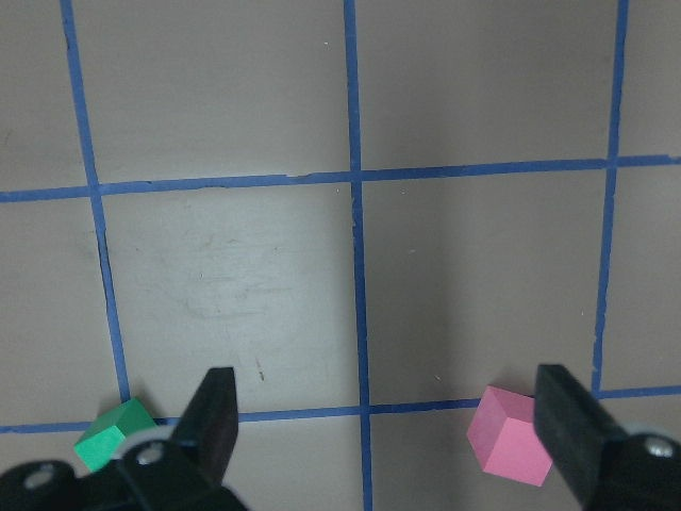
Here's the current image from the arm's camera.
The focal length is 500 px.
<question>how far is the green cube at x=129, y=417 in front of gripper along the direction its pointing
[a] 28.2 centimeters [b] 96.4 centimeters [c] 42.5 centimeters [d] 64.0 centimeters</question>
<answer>[a]</answer>
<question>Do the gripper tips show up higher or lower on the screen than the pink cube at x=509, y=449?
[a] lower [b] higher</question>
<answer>[b]</answer>
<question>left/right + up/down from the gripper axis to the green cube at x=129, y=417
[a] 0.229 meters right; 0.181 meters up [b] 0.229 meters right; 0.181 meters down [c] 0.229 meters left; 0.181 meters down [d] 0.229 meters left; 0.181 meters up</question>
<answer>[c]</answer>
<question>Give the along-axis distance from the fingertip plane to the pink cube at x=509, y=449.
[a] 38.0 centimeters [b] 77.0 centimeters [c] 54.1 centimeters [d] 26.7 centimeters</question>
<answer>[d]</answer>
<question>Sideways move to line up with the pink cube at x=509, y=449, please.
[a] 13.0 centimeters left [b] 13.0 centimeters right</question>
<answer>[b]</answer>
